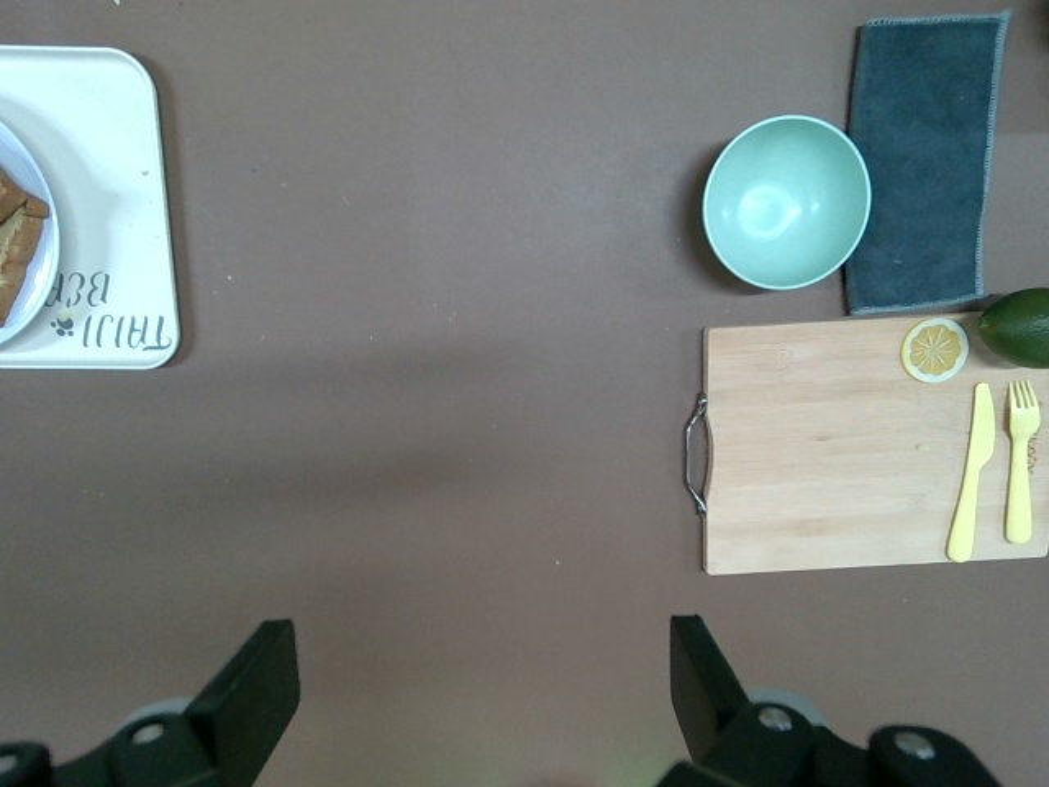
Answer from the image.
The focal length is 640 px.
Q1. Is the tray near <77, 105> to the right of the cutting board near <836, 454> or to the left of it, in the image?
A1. left

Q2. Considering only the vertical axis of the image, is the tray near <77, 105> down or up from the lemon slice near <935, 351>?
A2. up

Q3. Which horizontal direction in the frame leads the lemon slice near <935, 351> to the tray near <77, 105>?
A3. left

